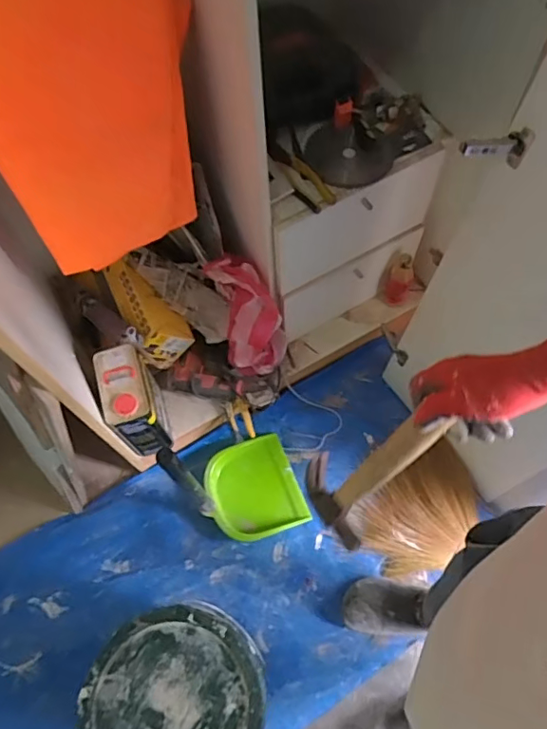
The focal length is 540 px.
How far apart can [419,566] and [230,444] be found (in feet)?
1.754

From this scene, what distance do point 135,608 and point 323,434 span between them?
24.28 inches

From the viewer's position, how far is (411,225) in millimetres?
1226

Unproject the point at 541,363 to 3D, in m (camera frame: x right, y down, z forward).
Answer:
(0.246, -0.001, 0.491)

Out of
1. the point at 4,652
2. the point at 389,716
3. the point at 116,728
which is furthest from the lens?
the point at 4,652

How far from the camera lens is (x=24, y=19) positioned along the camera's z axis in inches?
26.15

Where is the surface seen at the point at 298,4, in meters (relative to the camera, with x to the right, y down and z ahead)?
(0.049, -0.705, 1.048)

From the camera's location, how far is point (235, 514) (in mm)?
1300

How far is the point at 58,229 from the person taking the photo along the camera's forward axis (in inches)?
34.95

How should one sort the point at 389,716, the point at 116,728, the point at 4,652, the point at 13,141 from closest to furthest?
the point at 13,141
the point at 116,728
the point at 389,716
the point at 4,652

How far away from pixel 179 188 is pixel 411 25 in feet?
1.583

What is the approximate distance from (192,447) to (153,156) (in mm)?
728

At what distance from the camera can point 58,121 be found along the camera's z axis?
0.774 m

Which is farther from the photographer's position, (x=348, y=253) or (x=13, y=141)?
(x=348, y=253)

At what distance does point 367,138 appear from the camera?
1.022m

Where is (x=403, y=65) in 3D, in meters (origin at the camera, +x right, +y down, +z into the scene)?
(0.247, -0.570, 1.022)

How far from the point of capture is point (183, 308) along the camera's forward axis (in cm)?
126.5

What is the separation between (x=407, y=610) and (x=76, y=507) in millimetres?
817

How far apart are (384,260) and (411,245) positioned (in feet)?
0.238

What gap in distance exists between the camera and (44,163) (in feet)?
2.641

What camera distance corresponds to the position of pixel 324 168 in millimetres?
1032

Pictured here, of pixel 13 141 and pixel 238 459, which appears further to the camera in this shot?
pixel 238 459
